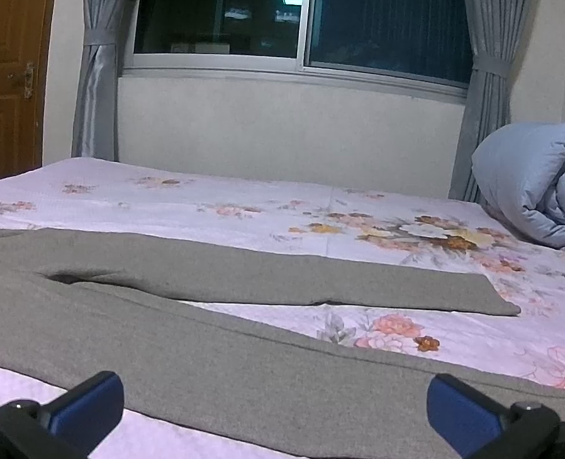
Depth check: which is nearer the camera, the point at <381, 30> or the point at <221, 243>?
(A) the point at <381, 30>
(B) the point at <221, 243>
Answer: (B) the point at <221, 243>
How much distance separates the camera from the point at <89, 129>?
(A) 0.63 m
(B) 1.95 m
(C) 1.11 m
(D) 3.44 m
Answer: (B) 1.95 m
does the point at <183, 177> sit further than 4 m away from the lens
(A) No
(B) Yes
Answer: (A) No
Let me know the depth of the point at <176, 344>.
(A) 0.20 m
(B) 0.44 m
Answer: (B) 0.44 m
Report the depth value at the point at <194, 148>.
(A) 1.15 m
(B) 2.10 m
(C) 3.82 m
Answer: (B) 2.10 m
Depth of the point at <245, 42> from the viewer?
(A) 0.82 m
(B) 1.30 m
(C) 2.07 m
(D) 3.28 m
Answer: (C) 2.07 m
